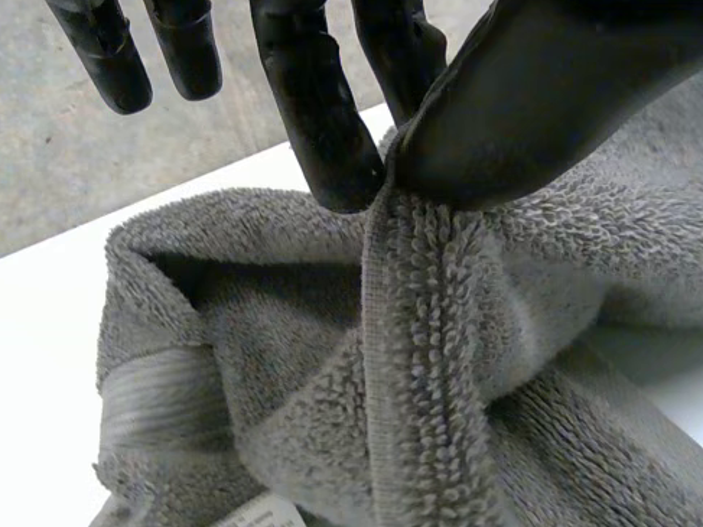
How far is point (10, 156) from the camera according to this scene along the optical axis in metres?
0.61

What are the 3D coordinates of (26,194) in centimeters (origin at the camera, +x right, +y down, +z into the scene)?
(-35.9, -7.7, 63.1)

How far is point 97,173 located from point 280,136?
22.2 cm

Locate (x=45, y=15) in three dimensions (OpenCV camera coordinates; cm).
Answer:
(-31.6, -25.7, 58.6)

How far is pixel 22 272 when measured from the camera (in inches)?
22.88

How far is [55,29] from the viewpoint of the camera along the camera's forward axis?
0.59 meters

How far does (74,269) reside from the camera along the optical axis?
55.5cm

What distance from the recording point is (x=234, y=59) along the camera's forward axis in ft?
2.22

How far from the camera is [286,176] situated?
625 millimetres

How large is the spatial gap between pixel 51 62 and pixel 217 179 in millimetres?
208

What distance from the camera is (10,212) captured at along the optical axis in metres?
0.63

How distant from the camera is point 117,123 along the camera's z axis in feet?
2.12

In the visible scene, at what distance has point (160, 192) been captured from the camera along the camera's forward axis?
68.4cm

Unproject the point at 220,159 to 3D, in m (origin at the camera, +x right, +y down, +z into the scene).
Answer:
(-0.162, -0.129, 0.705)
